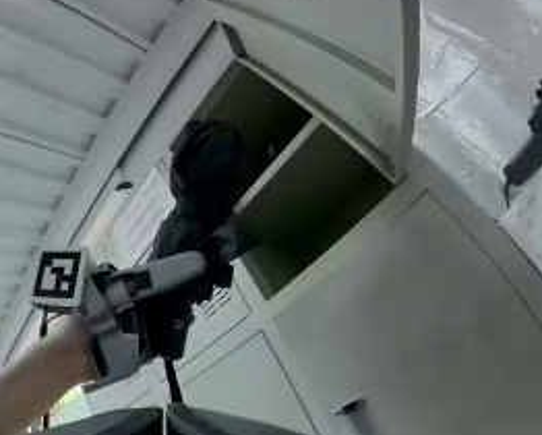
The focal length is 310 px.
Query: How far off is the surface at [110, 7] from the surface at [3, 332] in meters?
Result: 2.778
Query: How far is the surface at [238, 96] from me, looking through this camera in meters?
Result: 0.692
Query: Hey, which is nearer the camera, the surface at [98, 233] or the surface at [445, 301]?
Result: surface at [445, 301]
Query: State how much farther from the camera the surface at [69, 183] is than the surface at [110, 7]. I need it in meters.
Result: 0.441
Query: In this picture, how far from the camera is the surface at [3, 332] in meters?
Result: 2.001
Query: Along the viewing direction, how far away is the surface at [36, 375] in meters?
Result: 0.221
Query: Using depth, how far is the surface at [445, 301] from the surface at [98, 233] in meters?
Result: 1.718
